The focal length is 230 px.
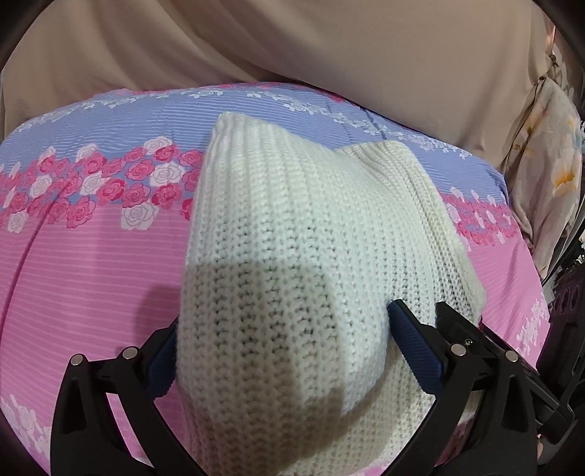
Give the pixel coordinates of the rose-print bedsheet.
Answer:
(91, 264)

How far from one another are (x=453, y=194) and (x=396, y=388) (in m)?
0.362

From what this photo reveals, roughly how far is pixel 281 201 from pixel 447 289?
12.2 centimetres

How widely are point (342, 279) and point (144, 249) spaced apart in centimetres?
14.0

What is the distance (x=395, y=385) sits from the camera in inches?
3.62

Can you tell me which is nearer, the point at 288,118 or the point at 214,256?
the point at 214,256

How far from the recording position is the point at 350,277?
103mm

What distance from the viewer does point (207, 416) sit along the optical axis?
0.063 meters

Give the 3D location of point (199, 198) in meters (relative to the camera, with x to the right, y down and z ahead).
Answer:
(-0.052, -0.023, 0.118)

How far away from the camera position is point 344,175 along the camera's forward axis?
13.9cm

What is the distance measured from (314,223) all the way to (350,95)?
40.7 cm

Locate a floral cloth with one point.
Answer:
(548,165)

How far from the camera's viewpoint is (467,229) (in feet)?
0.905

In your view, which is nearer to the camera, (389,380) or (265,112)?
(389,380)

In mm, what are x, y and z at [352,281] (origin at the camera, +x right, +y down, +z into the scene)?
(29, 20, 103)

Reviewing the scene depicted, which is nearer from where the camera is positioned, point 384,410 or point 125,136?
point 384,410

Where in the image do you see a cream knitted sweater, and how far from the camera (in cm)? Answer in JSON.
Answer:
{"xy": [311, 220], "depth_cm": 10.8}

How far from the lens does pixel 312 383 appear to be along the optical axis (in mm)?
77

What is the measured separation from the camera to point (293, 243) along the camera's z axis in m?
0.100

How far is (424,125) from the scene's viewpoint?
16.32 inches

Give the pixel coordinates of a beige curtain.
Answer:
(293, 44)
